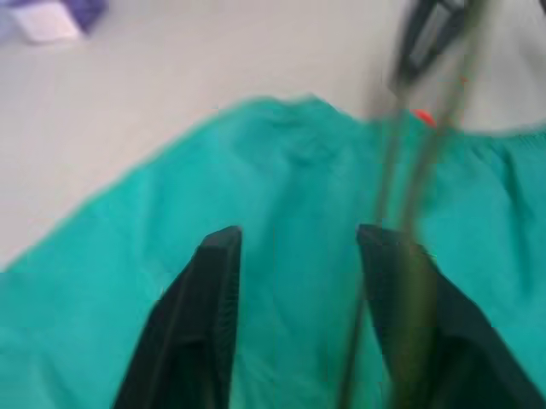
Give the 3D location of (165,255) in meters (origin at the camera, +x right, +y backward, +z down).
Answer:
(-0.066, -0.204, 0.030)

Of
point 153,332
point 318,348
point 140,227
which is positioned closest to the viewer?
point 153,332

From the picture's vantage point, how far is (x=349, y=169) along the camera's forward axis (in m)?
0.212

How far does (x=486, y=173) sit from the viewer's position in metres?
0.196

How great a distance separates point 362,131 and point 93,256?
197 mm

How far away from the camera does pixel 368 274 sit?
3.74 inches

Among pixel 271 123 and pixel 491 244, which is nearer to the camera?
pixel 491 244

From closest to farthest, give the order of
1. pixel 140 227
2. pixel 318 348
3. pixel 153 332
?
1. pixel 153 332
2. pixel 318 348
3. pixel 140 227

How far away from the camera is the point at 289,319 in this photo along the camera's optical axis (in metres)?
0.167

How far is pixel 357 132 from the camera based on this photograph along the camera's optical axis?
23.1cm

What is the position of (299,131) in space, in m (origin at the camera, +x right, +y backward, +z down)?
(0.018, -0.236, -0.052)

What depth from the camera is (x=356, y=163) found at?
214 mm

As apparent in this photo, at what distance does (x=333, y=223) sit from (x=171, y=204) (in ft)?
0.351

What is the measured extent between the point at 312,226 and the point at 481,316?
0.419 ft

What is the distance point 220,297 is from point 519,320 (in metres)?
0.150

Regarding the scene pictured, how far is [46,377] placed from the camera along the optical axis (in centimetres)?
17.9

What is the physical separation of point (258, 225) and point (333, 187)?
0.172 ft

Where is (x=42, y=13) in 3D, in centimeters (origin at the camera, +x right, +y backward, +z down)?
(-35.1, -50.2, -29.4)

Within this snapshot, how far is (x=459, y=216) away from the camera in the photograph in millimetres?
181

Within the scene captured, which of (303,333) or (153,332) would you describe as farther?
(303,333)

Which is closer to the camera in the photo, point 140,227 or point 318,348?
point 318,348

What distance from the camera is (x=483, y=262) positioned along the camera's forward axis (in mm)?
165

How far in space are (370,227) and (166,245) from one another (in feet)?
0.465
